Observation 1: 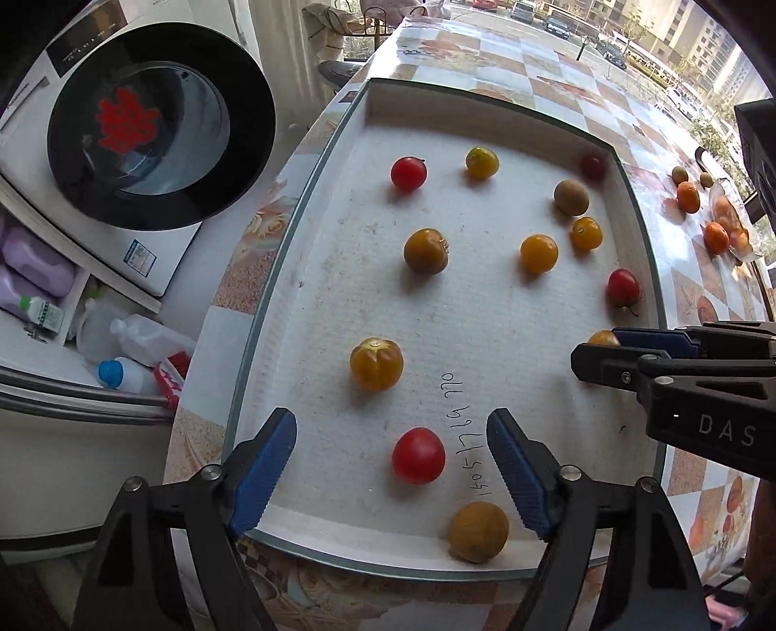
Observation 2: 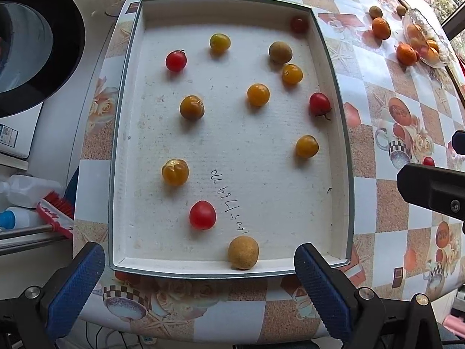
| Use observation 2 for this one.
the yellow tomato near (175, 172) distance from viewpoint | 0.186 meters |
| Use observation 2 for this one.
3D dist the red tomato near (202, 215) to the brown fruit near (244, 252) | 0.045 meters |
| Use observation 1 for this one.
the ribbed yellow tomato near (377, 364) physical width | 0.023 meters |
